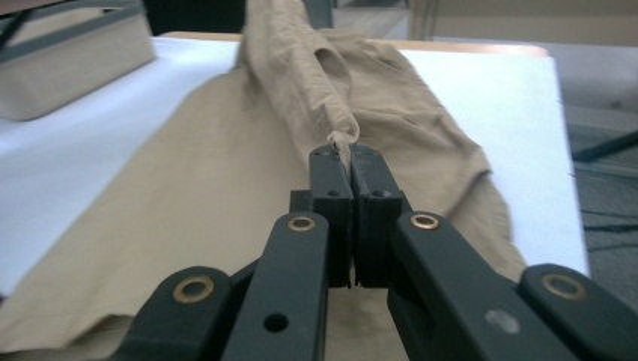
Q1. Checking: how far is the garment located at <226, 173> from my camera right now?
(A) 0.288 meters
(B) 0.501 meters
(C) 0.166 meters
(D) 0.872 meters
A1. A

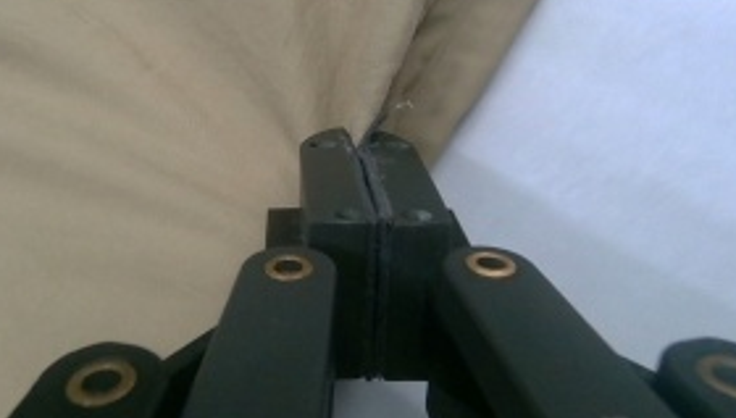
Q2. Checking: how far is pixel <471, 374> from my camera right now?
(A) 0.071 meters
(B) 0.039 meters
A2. A

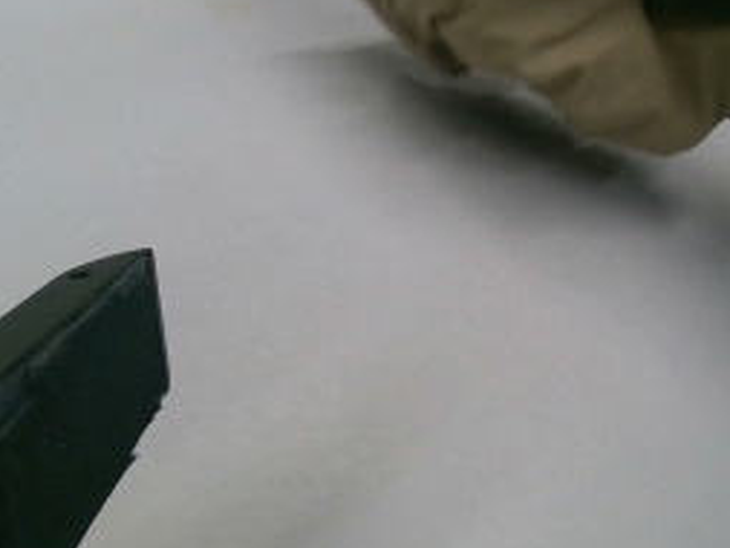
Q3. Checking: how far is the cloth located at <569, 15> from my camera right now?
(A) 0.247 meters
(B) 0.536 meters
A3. A

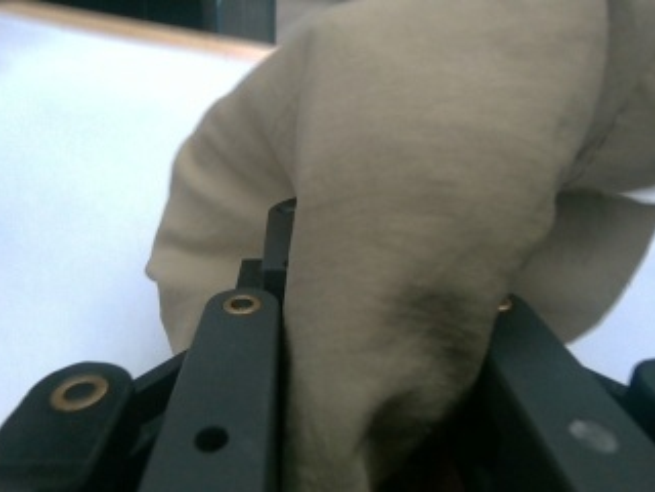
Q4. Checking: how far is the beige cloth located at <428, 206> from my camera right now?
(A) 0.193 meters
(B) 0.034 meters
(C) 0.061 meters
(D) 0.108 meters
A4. C

